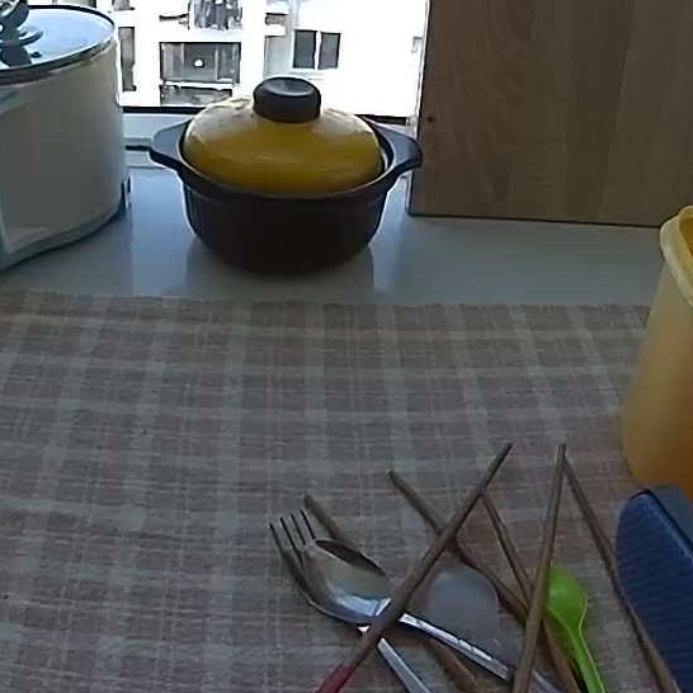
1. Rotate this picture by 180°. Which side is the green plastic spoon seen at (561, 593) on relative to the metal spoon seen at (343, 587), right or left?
left
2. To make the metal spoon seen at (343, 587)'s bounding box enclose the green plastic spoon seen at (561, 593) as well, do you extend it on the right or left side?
right
